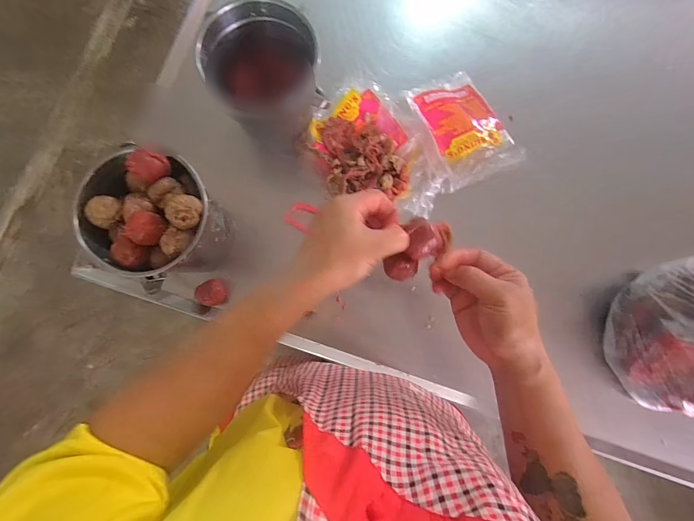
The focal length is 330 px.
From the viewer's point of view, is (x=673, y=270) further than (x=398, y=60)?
No

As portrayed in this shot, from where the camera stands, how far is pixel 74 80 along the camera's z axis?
1315 mm

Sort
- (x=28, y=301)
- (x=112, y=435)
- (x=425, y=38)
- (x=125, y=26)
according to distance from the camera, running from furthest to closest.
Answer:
(x=125, y=26) → (x=28, y=301) → (x=425, y=38) → (x=112, y=435)

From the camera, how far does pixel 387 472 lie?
0.225m

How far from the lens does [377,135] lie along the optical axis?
0.464m

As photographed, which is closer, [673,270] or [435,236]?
[435,236]

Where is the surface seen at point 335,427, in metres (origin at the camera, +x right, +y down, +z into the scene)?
(-0.009, 0.132, 0.261)

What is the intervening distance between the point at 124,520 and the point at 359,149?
1.419 feet

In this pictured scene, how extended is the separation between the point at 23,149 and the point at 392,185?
1.611 metres

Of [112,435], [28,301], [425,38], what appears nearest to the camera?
[112,435]

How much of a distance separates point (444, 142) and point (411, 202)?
0.096 meters

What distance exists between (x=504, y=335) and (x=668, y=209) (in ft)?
3.071

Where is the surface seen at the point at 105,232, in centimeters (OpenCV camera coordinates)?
(-25.7, -3.0, 35.1)

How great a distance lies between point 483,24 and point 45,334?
1612mm

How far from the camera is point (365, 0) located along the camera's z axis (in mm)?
533

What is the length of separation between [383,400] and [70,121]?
1656 mm

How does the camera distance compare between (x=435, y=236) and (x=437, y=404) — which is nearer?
(x=435, y=236)

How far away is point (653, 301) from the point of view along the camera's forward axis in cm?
39.7

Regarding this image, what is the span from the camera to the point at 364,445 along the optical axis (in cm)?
23.4

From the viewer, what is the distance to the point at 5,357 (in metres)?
1.191

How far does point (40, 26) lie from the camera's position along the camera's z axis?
127.9 cm

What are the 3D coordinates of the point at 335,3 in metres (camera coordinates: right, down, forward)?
(-0.018, -0.409, 0.524)

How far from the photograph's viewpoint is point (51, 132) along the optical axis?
1298 millimetres
